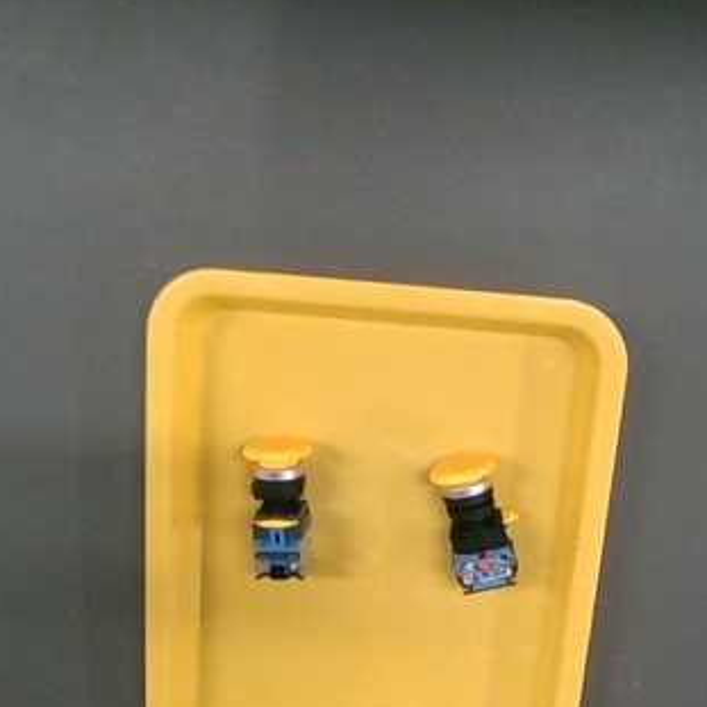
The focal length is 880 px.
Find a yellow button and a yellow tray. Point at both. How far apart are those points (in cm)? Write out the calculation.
Yellow button: pixel (464, 469), depth ≈ 49.9 cm
Yellow tray: pixel (358, 689), depth ≈ 56.8 cm
Offset in the image plane ≈ 15.6 cm
Depth offset = 56.8 - 49.9 = 6.9 cm
Distance = sqrt(offset in the image plane^2 + depth offset^2) = sqrt(15.6^2 + 6.9^2) = 17.1 cm
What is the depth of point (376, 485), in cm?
53.3
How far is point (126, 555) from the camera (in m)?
0.556
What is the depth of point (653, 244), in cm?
48.9
